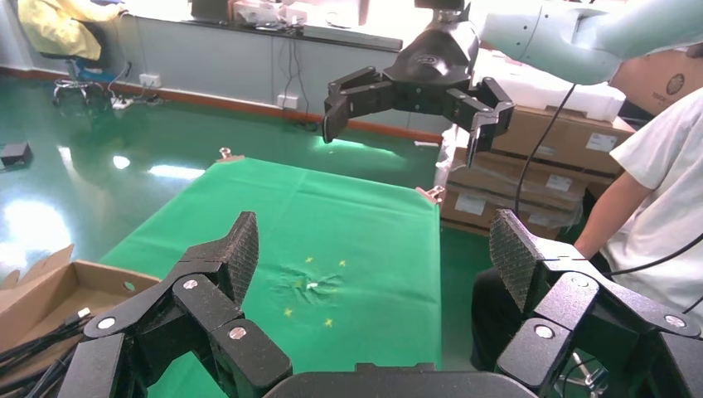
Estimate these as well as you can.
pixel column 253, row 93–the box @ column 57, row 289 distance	316cm
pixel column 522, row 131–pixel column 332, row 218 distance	137cm
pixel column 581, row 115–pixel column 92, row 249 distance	259cm
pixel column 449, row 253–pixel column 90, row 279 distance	178cm
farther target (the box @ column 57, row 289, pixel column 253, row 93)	pixel column 253, row 93
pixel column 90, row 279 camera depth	58cm
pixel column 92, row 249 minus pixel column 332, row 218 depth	105cm
